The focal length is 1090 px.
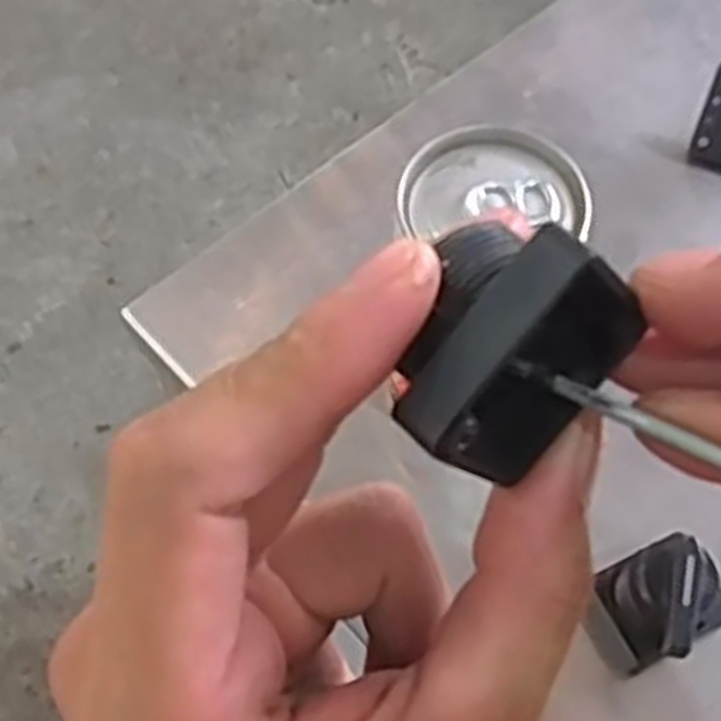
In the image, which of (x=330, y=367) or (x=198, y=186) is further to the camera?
(x=198, y=186)

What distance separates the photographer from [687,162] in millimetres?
434

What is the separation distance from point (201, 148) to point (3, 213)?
0.168 meters

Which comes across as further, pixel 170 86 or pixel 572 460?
pixel 170 86

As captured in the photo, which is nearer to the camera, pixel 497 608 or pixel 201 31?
pixel 497 608

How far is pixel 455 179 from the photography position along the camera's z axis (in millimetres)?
300

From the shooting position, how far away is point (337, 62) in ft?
3.158

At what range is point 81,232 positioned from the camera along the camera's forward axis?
87.6 centimetres

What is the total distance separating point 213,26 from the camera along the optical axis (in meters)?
0.994

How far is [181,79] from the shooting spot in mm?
962

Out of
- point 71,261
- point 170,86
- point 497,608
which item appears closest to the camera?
point 497,608

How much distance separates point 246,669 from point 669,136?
347mm

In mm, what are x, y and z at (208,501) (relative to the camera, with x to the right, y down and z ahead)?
(-20, 19, 142)

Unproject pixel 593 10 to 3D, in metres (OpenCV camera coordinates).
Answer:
(0.101, -0.151, 0.475)

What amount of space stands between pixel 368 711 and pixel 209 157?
2.575ft

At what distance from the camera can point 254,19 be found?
3.272 ft

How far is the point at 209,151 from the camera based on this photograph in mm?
916

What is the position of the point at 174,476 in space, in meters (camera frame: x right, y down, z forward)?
(-0.024, 0.015, 0.141)

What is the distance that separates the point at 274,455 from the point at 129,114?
84.7 cm

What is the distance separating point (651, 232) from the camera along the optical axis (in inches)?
16.58

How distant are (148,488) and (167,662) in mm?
24

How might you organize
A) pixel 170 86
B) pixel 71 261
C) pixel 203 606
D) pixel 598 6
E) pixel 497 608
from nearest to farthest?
1. pixel 203 606
2. pixel 497 608
3. pixel 598 6
4. pixel 71 261
5. pixel 170 86
